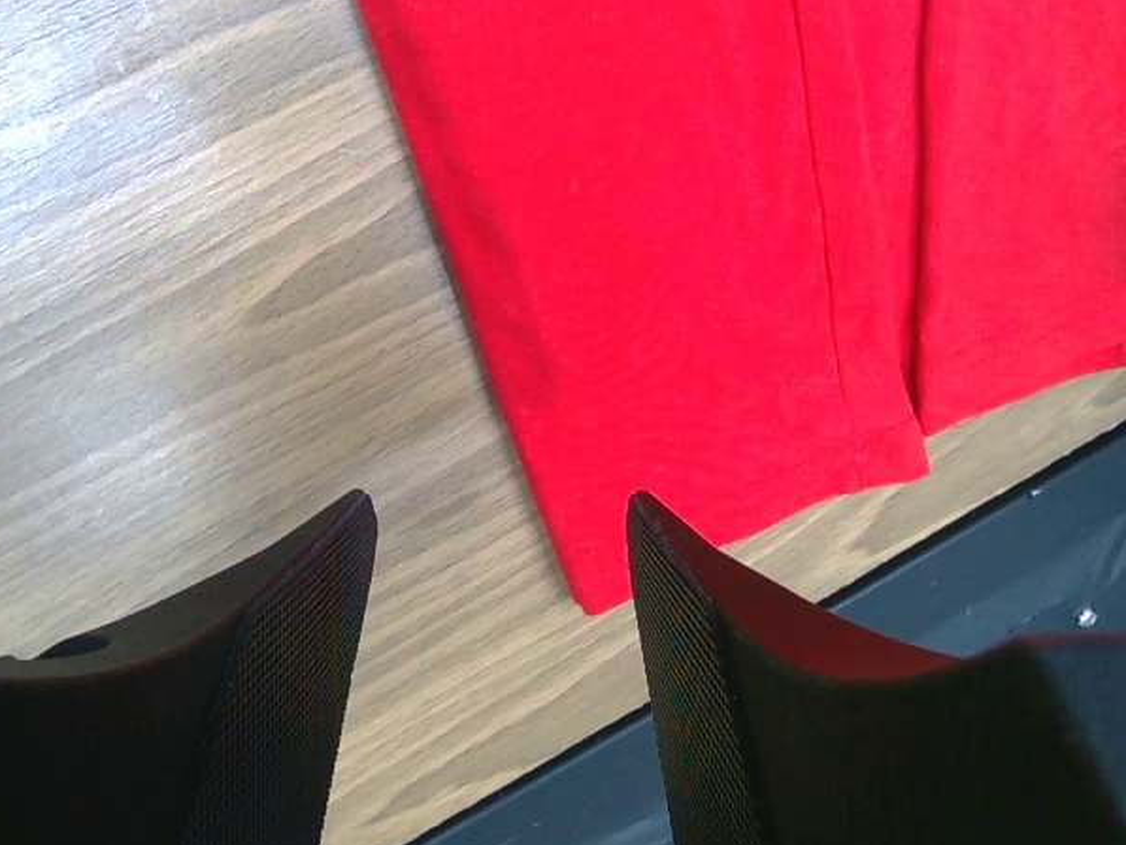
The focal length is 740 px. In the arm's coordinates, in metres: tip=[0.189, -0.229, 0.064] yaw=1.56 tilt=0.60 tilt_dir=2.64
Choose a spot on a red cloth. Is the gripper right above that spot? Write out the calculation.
Red cloth: pixel (779, 214)
Spot straight below the gripper: (443, 418)
Gap right in the image: about 0.092 m
Gap up in the image: about 0.050 m
Image right, in the arm's axes = (cos(yaw), sin(yaw)) = (cos(1.56), sin(1.56)) = (0.011, 1.000)
Image up, in the arm's axes = (-sin(yaw), cos(yaw)) = (-1.000, 0.011)
Move = gap right * image right + gap up * image up = 0.092 * (0.011, 1.000) + 0.050 * (-1.000, 0.011) = (-0.049, 0.093) m
Target = tip + move = (0.189, -0.229) + (-0.049, 0.093) = (0.140, -0.136) m
Distance to move = sqrt((-0.049)^2 + 0.093^2) = 0.105 m
Lined up (within 0.02 m)? 0.105 >= 0.02, so no
